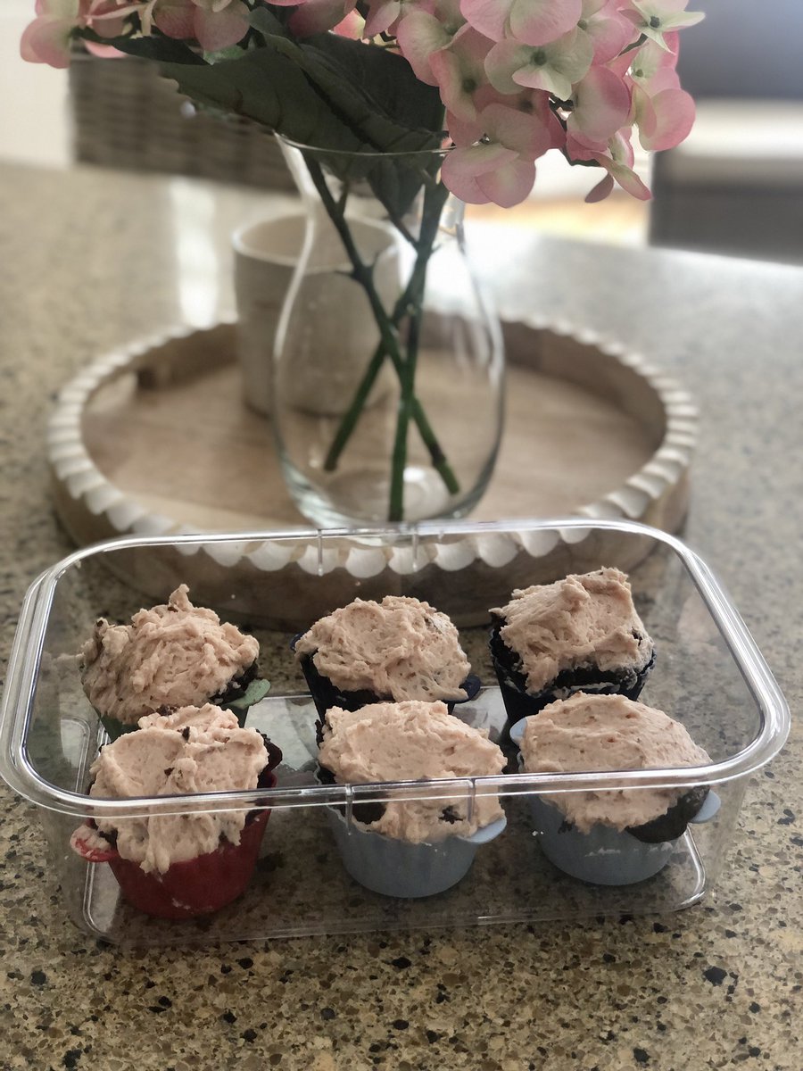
The dark chocolate cupcake at pixel x=612, y=812: how wide in millimetres?
73 mm.
What's the span of the round wooden tray at pixel x=230, y=472 along its longest direction in millimetres?
362 mm.
From this photo, how wide is the cupcake at pixel x=184, y=839 in millimetres?
65 mm.
Checking: how far is the red cupcake liner at pixel x=189, y=874 from the cupcake at pixel x=184, y=839 in millimetres?
16 mm.
If you measured the glass vase at pixel x=382, y=347 with a tape, what would you get along its longest side in millimetres?
188 mm.
Estimate the glass vase at pixel x=382, y=347's real width, not how big it looks in the image. Measure in millimetres.
116 mm.
